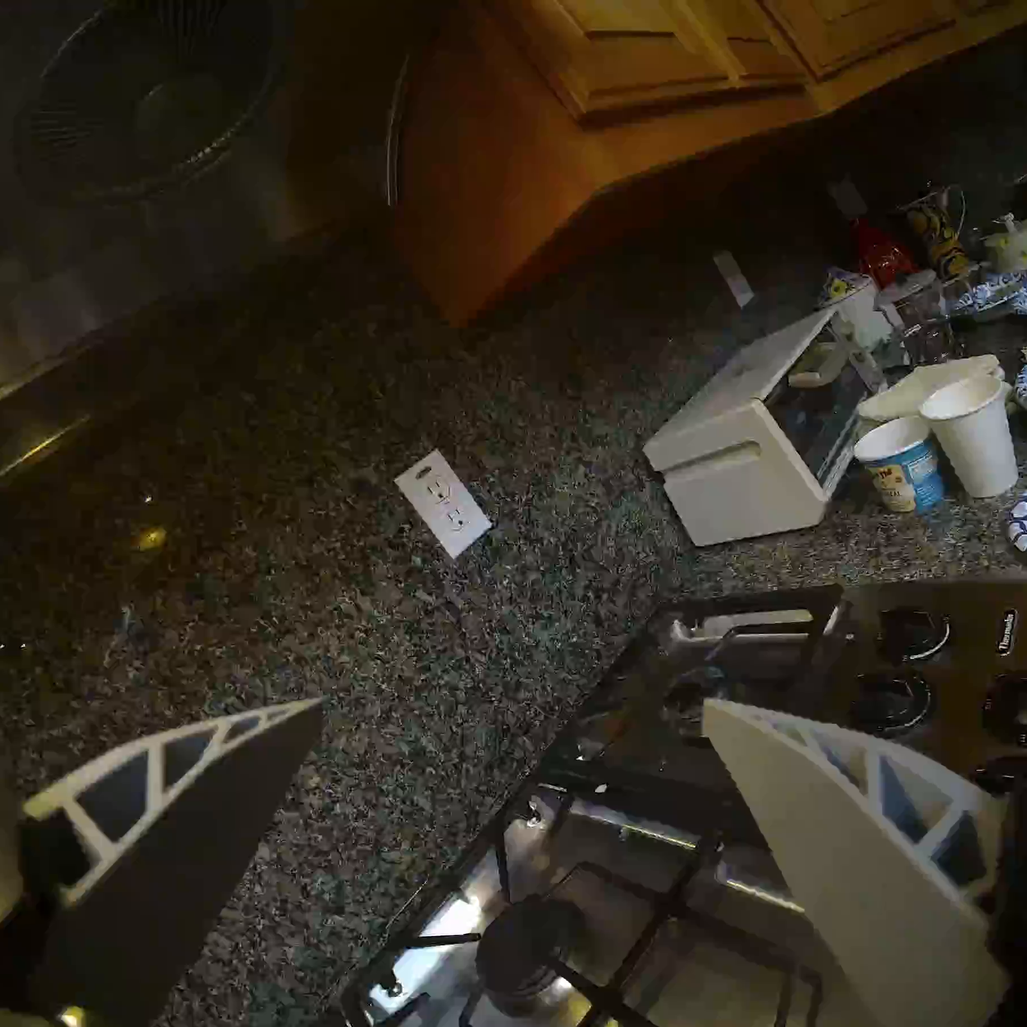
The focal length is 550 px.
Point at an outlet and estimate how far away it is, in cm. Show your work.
Position in the image: (428, 483)
Edge pixels: (415, 464), (472, 541)
Size in the image = √((472 − 415)² + (541 − 464)²) = 96 px
Physical size ≈ 11.1 cm
Depth = focal length × physical size ÷ size in the image = 550 × 11.1 ÷ 96 = 63.6 cm
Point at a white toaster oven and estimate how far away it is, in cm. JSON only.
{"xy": [752, 456], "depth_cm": 68.8}
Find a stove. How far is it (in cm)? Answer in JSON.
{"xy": [615, 962], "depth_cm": 35.3}
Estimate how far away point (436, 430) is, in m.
0.646
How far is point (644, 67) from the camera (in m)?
0.481
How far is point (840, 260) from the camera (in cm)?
130.7
